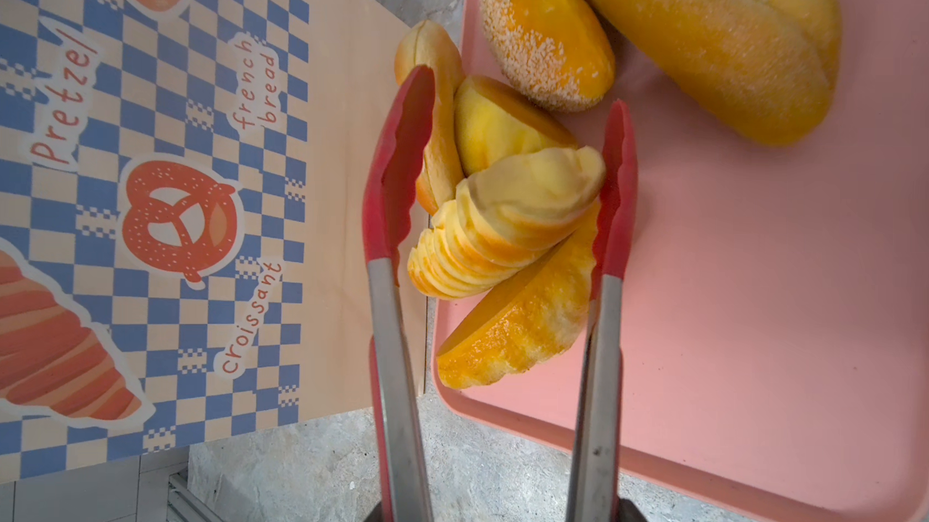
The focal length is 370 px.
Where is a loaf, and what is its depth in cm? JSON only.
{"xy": [545, 35], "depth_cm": 19.0}
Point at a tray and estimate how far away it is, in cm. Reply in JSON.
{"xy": [799, 265], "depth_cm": 17.4}
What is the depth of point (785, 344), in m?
0.176
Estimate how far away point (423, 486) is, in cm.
8.8
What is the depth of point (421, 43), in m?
0.183
